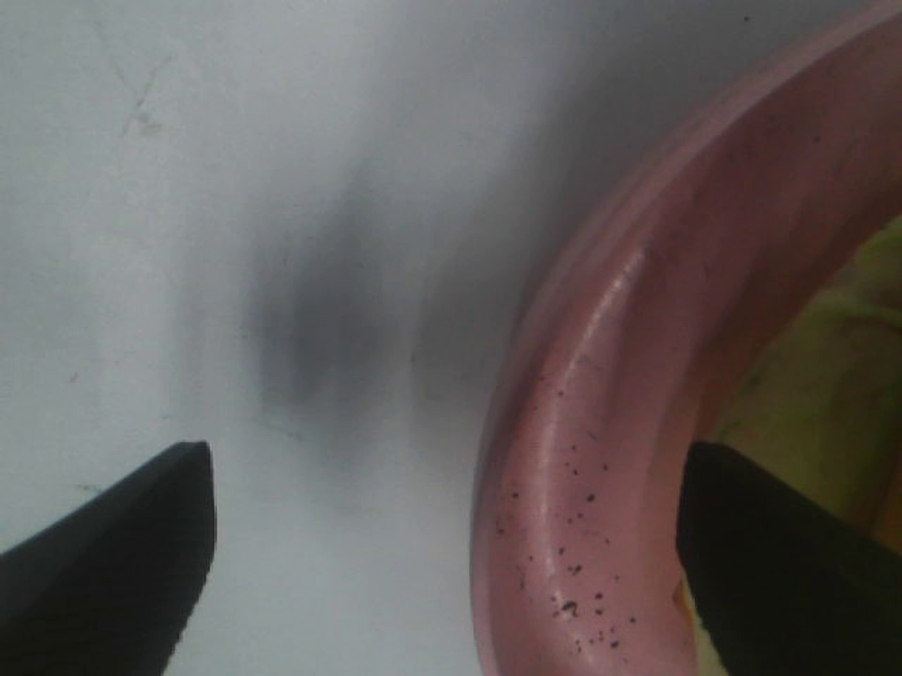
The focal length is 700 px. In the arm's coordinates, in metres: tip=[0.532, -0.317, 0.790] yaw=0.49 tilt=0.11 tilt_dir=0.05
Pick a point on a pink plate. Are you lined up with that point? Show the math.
Pink plate: pixel (712, 245)
Going straight down, the gripper lands at: (431, 387)
Error right in the image: about 0.048 m
Error up in the image: about 0.038 m
Image right, in the arm's axes = (cos(yaw), sin(yaw)) = (cos(0.49), sin(0.49)) = (0.882, 0.471)
Image up, in the arm's axes = (-sin(yaw), cos(yaw)) = (-0.471, 0.882)
Move = error right * image right + error up * image up = 0.048 * (0.882, 0.471) + 0.038 * (-0.471, 0.882) = (0.024, 0.056) m
Goal = tip + move = (0.532, -0.317) + (0.024, 0.056) = (0.556, -0.261) m
Length of the move = sqrt(0.024^2 + 0.056^2) = 0.061 m
Lined up (within 0.02 m)? 0.061 >= 0.02, so no
